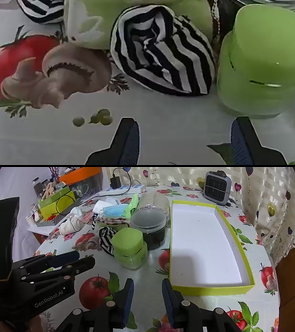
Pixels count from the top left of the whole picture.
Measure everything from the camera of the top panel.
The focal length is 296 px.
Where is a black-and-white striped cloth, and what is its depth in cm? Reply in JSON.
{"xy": [162, 53], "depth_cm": 17.4}
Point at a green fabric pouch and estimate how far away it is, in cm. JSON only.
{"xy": [107, 13], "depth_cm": 20.0}
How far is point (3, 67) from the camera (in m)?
0.20
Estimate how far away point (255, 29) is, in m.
0.16
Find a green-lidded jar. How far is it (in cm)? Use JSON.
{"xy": [263, 60], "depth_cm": 14.8}
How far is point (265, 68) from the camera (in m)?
0.15
